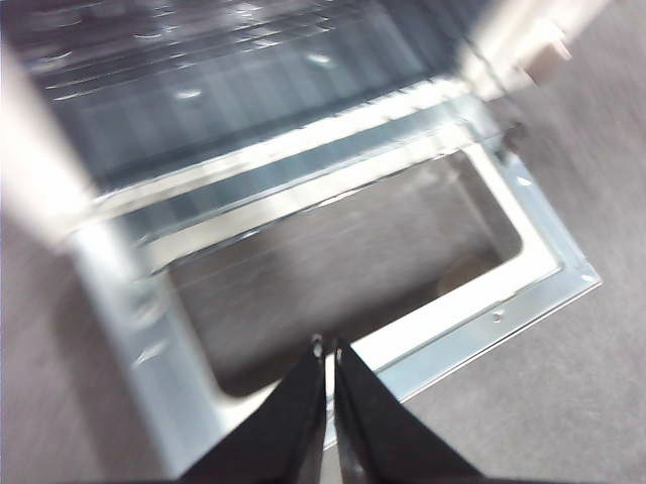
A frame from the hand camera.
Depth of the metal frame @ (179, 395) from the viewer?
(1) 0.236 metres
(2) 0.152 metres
(1)
